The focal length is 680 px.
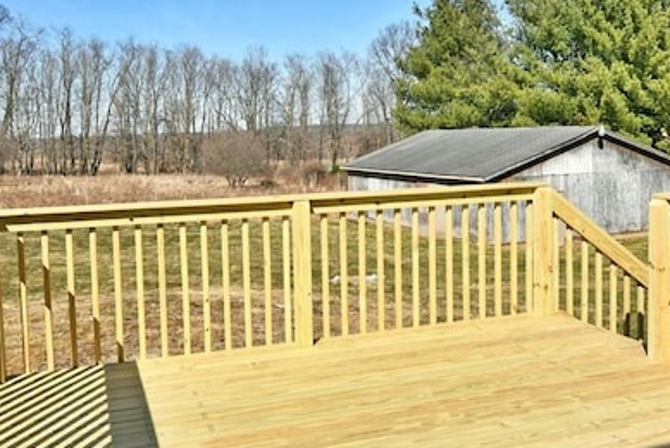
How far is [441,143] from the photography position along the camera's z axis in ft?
58.3

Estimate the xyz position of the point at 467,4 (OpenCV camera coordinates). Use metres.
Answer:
(4.50, -7.48, 22.76)

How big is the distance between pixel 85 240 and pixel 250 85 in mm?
14914

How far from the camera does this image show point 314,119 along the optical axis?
94.0 feet

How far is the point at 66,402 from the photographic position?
10.7ft

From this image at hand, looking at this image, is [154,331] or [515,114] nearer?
[154,331]

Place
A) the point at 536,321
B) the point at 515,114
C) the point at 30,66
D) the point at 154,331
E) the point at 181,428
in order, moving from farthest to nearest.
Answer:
1. the point at 30,66
2. the point at 515,114
3. the point at 154,331
4. the point at 536,321
5. the point at 181,428

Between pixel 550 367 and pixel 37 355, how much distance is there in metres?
4.78

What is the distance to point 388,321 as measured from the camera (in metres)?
8.61

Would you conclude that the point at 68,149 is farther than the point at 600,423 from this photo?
Yes

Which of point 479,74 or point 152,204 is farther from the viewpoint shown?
point 479,74

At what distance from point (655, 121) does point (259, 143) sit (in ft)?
46.6

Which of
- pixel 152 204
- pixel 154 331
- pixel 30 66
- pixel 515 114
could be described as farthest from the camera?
pixel 30 66

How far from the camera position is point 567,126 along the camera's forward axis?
1683 centimetres

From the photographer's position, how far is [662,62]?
16.0 m

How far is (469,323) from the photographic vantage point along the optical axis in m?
4.49

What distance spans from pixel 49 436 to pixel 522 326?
287 centimetres

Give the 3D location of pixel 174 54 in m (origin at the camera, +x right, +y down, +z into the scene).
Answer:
(-6.61, -6.99, 27.19)

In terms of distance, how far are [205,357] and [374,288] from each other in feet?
19.4

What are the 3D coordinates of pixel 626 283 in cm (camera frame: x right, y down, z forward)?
(198, 40, 475)

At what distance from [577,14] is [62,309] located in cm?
1514

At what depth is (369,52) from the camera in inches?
1150

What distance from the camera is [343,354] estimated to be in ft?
13.0
